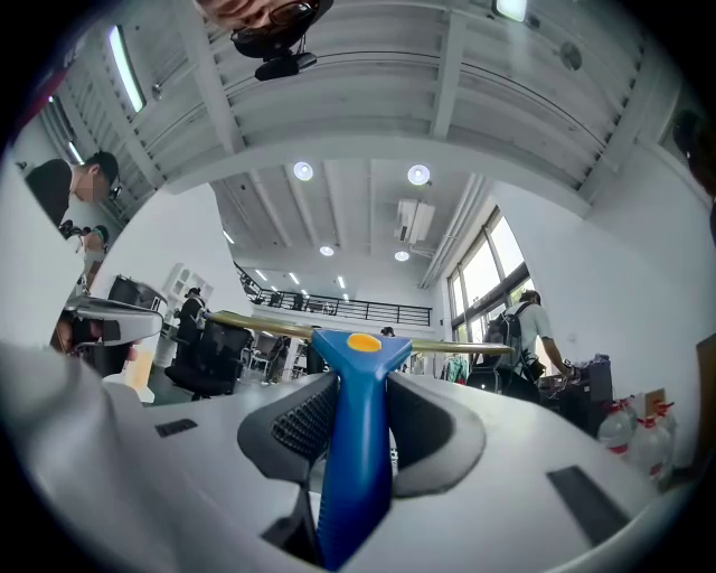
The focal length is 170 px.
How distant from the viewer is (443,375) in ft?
14.185

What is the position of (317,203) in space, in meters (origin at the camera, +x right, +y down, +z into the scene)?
(-1.701, -3.288, 5.915)

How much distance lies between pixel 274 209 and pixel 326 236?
2.465 metres

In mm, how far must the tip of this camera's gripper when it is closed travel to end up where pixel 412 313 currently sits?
6903

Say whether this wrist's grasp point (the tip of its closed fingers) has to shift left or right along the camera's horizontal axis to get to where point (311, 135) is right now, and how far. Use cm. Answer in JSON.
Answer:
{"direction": "left", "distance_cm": 43.1}

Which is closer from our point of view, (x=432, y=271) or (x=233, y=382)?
(x=233, y=382)

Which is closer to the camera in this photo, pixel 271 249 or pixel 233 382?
pixel 233 382

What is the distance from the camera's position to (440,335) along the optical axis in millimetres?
5561

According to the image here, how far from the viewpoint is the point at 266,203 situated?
552.5cm

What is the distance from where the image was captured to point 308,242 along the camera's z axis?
25.287ft

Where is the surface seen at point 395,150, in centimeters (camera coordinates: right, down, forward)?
(27.1, -113.2, 113.8)

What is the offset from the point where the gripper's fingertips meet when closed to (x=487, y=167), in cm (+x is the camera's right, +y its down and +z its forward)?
(107.5, -109.9, 95.6)

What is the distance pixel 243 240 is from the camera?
24.496 ft

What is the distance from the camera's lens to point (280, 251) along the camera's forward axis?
7.877 meters

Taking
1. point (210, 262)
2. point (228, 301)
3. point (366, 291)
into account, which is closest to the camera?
point (210, 262)

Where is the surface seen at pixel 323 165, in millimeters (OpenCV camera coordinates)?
(-1170, -3827, 4456)

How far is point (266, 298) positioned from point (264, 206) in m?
3.959

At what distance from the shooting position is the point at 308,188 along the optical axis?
538.7cm

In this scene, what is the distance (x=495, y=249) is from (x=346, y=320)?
543.3 centimetres

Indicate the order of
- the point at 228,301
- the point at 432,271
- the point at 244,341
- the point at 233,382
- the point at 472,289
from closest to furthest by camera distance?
the point at 233,382 < the point at 244,341 < the point at 228,301 < the point at 472,289 < the point at 432,271

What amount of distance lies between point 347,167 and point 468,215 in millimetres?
3840

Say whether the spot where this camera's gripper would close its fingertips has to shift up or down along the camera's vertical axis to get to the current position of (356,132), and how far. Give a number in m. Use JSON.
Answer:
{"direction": "up", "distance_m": 1.359}

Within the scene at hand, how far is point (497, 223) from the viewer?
3417 mm

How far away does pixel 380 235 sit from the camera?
258.75 inches

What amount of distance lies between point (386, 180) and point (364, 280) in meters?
4.067

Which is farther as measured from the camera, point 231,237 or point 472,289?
point 231,237

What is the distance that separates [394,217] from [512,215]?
391.3cm
